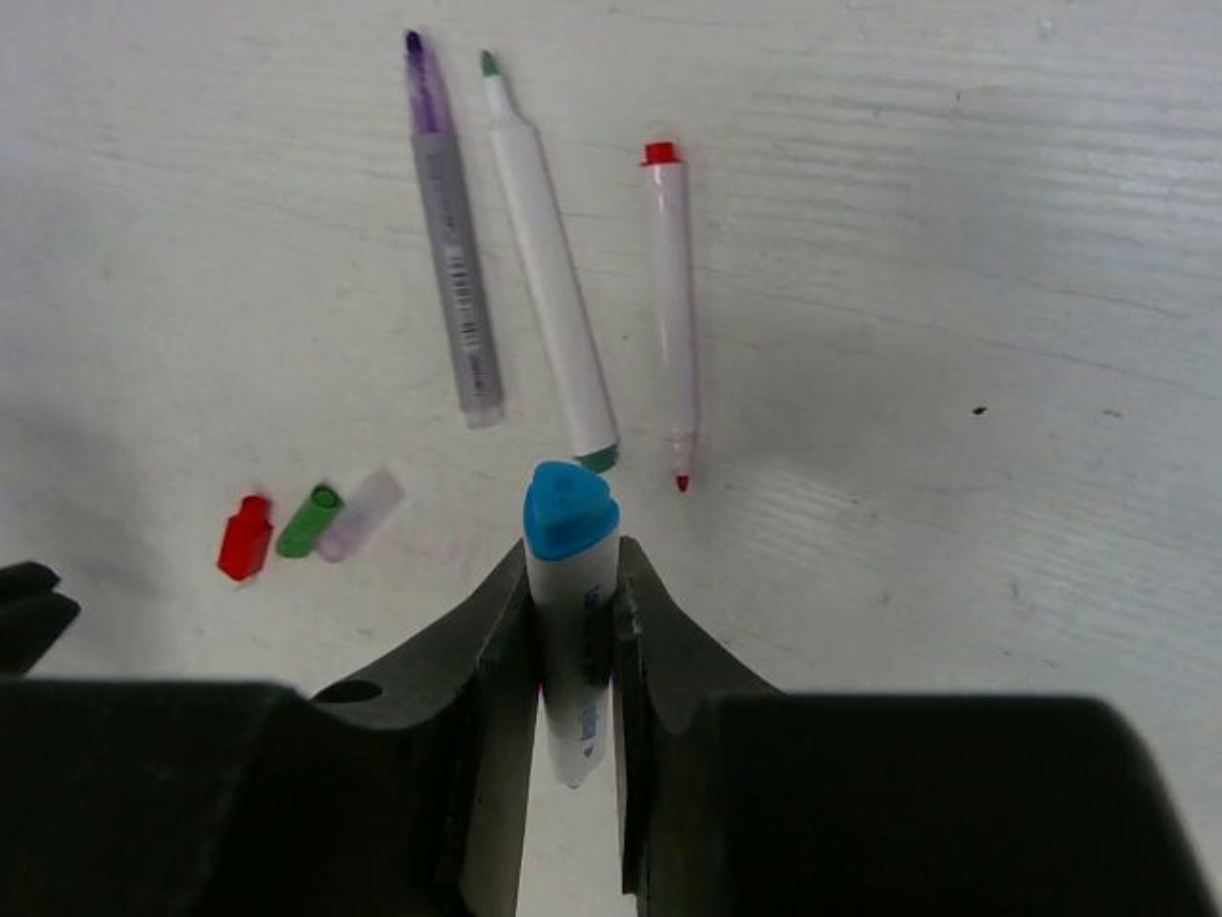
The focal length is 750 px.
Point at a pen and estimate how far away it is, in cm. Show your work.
Position in the image: (516, 142)
Opposite edges: (492, 56), (603, 470)
Size in pixels = sqrt((603 - 492)^2 + (470 - 56)^2) = 429 px
Real size ≈ 11.1 cm
Distance = focal length * real size / size in pixels = 750 * 11.1 / 429 = 19.4 cm
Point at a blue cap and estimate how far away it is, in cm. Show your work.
Position in the image: (569, 511)
Opposite edges: (524, 511), (619, 511)
Size in pixels = 619 - 524 = 95 px
Real size ≈ 1.5 cm
Distance = focal length * real size / size in pixels = 750 * 1.5 / 95 = 11.8 cm
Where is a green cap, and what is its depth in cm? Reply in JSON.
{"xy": [325, 505], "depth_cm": 26.0}
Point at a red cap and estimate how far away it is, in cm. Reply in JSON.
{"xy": [659, 153], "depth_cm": 17.7}
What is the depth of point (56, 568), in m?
0.352
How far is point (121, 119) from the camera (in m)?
0.247
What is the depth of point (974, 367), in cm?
17.1
